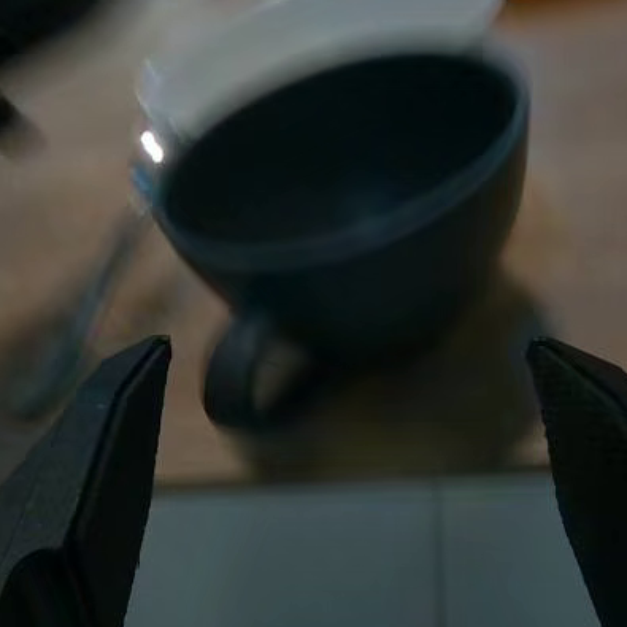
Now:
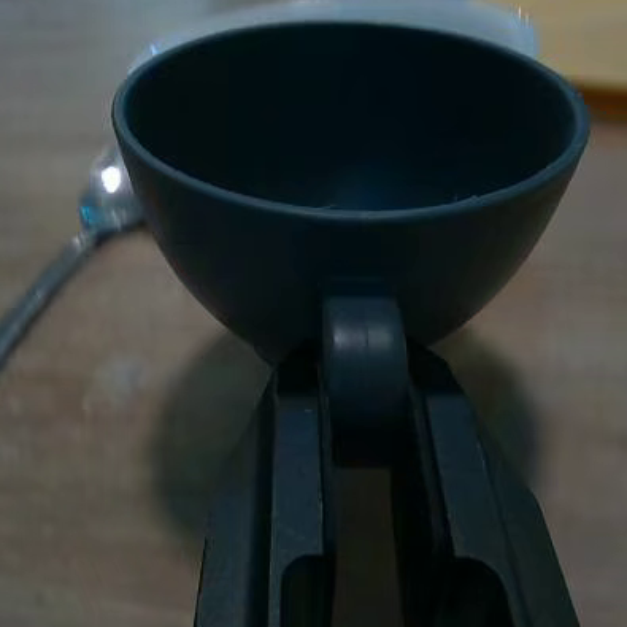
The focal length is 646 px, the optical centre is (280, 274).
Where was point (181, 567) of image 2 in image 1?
hidden
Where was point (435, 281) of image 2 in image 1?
on the gripper
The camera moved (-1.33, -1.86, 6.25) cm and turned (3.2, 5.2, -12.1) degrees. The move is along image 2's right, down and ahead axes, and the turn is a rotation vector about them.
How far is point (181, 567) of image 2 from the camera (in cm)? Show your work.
Match in image 1: hidden, so can't triangulate
Estimated depth ≈ 13.5 cm
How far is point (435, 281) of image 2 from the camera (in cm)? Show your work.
Match in image 1: it moves with the camera, so can't triangulate
Estimated depth ≈ 9.7 cm
